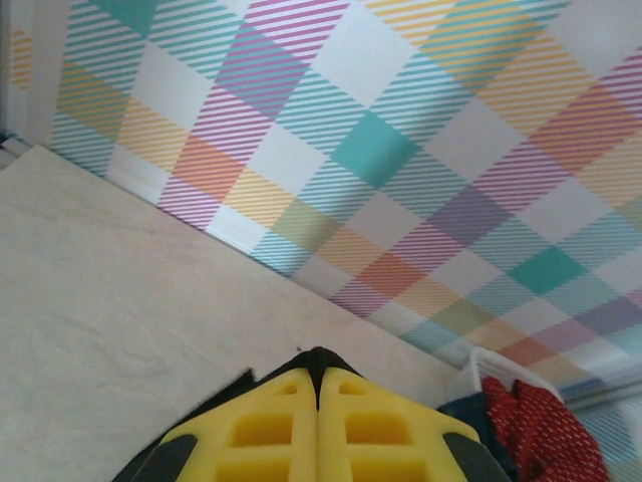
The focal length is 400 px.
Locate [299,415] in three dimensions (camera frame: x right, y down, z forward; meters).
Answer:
(-0.003, 0.030, 0.068)

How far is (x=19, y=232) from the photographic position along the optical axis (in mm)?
509

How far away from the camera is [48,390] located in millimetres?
435

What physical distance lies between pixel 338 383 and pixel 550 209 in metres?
0.566

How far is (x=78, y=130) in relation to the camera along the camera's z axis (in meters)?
0.568

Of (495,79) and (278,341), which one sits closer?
(495,79)

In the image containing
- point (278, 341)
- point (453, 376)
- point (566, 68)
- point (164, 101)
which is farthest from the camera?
point (453, 376)

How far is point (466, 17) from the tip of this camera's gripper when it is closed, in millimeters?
433

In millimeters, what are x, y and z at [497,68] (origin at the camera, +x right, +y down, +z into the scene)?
(199, -190, 428)

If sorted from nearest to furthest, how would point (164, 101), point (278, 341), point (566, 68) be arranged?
point (566, 68) < point (164, 101) < point (278, 341)

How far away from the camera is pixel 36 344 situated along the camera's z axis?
1.482 feet

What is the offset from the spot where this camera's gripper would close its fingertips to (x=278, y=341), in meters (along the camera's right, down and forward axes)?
(-0.060, 0.125, 0.542)

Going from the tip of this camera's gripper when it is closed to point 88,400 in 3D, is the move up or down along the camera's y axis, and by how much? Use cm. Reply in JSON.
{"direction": "down", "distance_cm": 14.7}

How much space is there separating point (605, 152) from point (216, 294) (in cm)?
56.3

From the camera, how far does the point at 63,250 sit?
0.526 metres

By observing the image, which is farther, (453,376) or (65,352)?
(453,376)

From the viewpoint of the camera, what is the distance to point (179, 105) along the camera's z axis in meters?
0.519

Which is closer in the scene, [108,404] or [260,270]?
[108,404]

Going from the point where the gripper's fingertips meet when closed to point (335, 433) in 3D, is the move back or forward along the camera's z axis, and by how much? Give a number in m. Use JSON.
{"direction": "back", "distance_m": 0.029}

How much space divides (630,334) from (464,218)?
42.2 cm

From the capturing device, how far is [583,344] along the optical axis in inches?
29.19

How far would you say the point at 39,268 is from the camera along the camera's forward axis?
49.8 centimetres

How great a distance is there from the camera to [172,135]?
1.811ft

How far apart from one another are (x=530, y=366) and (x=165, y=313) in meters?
0.728

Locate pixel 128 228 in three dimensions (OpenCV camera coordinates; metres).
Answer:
(-0.285, -0.021, 0.599)

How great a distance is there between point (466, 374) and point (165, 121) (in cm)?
65.9

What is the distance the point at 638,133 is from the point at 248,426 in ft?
1.861
